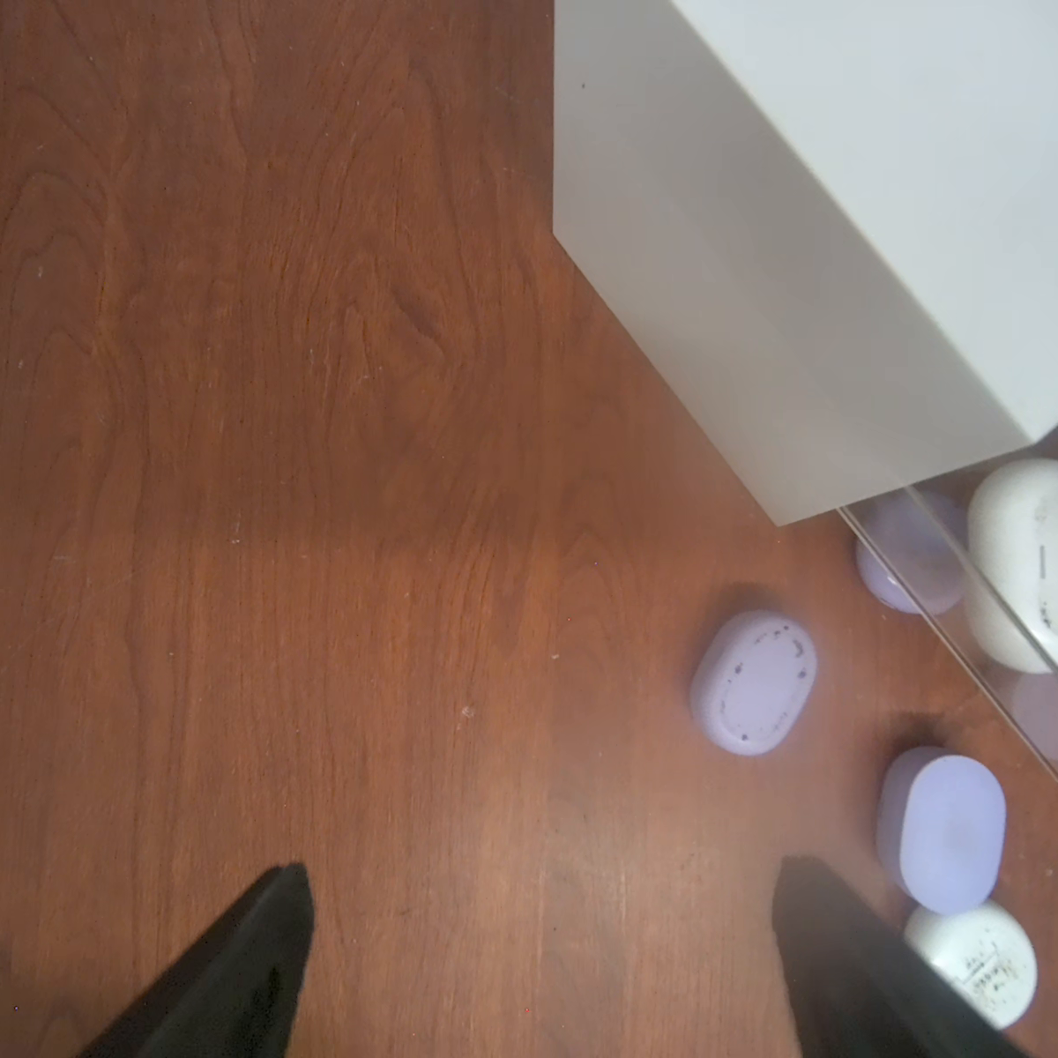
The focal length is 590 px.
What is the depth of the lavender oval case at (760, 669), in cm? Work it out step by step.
Physical size ≈ 5.6 cm
Endpoints: (718, 745), (789, 618)
Size in the image = √((789 - 718)² + (745 - 618)²) = 145 px
Distance = focal length × physical size / size in the image = 590 × 5.6 / 145 = 22.8 cm
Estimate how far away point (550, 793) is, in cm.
26.4
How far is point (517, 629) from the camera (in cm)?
26.8
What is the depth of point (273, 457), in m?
0.274
